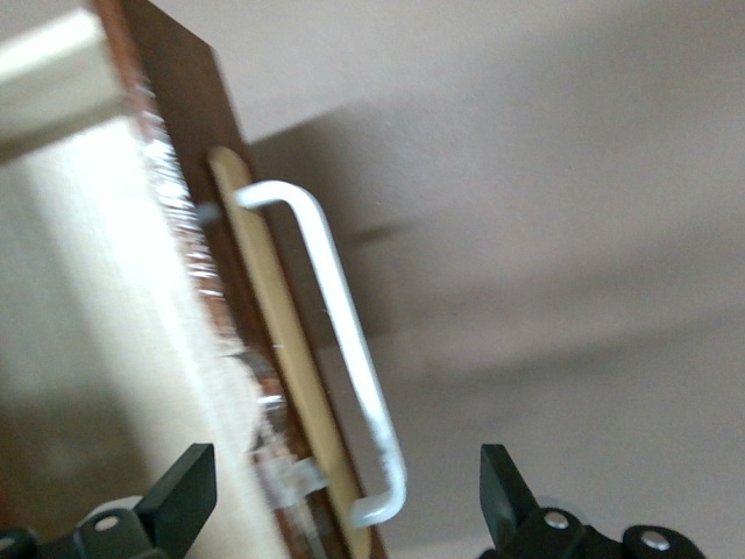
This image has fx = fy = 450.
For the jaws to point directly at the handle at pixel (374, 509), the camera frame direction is down.
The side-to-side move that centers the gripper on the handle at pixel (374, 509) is 9 mm to the right.
